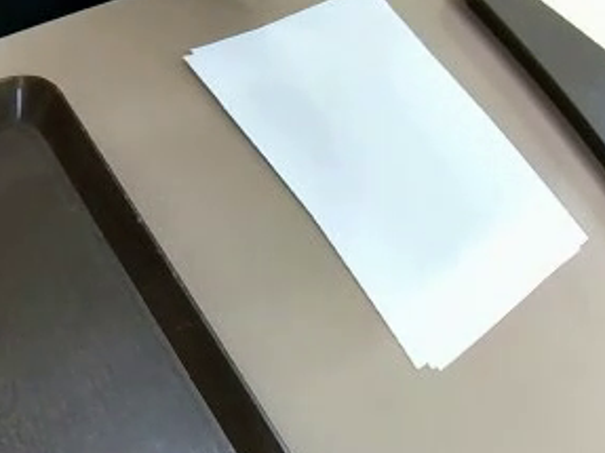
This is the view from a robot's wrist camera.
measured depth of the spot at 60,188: 48 cm
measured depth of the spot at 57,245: 46 cm
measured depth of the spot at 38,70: 52 cm
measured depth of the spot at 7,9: 71 cm
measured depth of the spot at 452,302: 55 cm
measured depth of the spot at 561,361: 56 cm
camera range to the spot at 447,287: 56 cm
